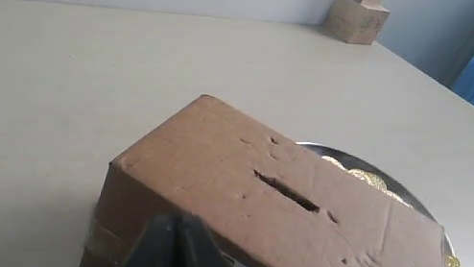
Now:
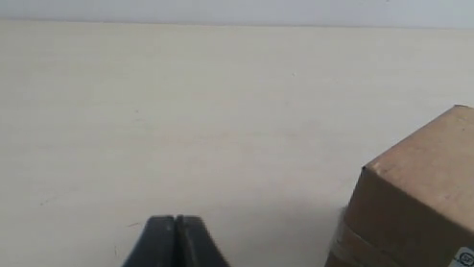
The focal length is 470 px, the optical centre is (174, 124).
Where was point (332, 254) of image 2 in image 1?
[87, 249]
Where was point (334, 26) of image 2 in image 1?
[114, 7]
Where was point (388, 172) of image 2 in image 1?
[132, 166]
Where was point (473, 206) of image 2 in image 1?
[203, 195]
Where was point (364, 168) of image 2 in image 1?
[110, 164]
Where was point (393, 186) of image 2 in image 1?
[136, 181]
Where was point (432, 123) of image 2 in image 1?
[179, 113]
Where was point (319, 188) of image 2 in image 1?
[87, 176]
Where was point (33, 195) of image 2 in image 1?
out of view
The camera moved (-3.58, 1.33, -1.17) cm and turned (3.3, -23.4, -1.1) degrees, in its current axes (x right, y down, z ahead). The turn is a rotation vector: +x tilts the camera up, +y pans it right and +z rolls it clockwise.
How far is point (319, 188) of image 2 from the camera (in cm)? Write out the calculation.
In image 1: (87, 176)
Lens distortion: small
With the camera's turn undone = (87, 176) rotated by (-3.3, 23.4, 1.1) degrees = (281, 205)
Parallax in x = 281 - 319 = -38 px
Pixels from centre = 281 - 174 = 107 px
Depth = (focal length · move right - pixels from centre · move ahead) / parallax = (470 · (-3.58) - 107 · (-1.17)) / (-38) = (-1682.6 - (-125.19)) / (-38) = -1557.41 / (-38) = 41.0 cm
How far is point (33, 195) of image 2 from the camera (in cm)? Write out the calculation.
In image 1: out of view, so can't triangulate
Depth ≈ 38.0 cm
